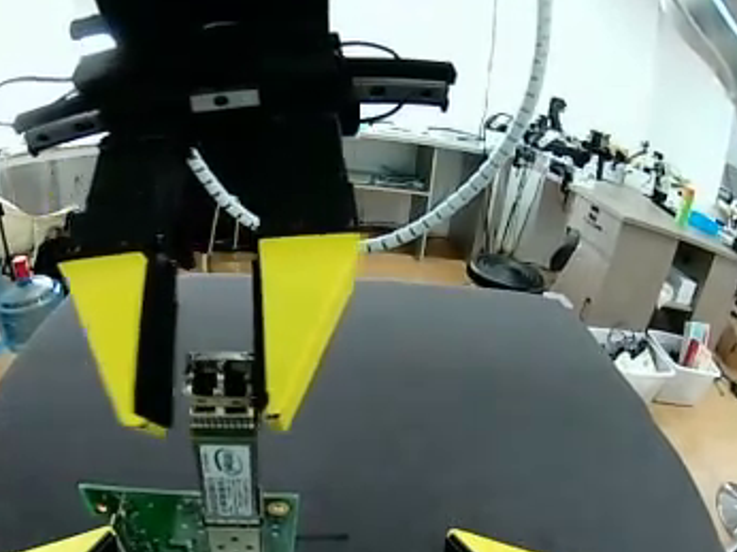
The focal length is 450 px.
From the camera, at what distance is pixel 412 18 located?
2526 millimetres

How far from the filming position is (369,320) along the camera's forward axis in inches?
19.77

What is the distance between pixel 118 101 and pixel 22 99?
3.109 meters

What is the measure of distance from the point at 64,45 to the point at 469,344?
3145 millimetres

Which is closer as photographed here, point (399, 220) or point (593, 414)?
point (593, 414)

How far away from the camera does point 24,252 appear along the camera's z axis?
1.535 meters

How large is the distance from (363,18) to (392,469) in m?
2.814

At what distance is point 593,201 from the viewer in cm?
178.9

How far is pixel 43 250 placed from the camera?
158.8 cm

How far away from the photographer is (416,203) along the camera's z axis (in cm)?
285.3

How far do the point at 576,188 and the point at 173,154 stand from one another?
2.082m

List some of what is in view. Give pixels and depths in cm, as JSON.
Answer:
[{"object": "optical module", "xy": [222, 395], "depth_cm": 8.7}]

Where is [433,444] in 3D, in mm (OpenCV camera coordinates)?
(56, 132, 340)

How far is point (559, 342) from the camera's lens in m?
0.527

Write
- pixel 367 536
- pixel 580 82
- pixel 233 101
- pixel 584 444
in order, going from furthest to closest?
pixel 580 82, pixel 584 444, pixel 367 536, pixel 233 101

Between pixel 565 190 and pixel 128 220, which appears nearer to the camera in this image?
pixel 128 220

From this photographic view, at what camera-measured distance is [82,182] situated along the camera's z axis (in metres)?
2.602

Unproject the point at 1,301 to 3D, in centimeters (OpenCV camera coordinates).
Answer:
(-122.8, 2.1, 115.1)
